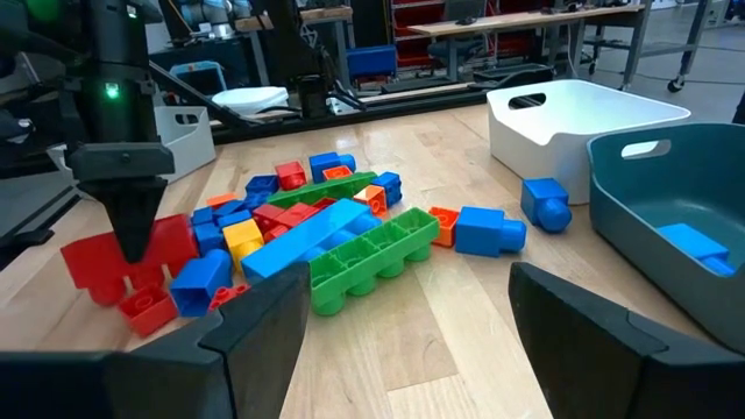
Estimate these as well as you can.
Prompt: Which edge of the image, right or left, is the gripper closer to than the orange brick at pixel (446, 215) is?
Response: Left.

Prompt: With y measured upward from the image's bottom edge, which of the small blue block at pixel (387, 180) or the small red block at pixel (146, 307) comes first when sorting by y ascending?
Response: The small red block.

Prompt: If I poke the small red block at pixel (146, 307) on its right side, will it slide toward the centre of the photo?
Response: No.

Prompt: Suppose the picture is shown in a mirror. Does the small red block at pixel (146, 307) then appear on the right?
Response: Yes.

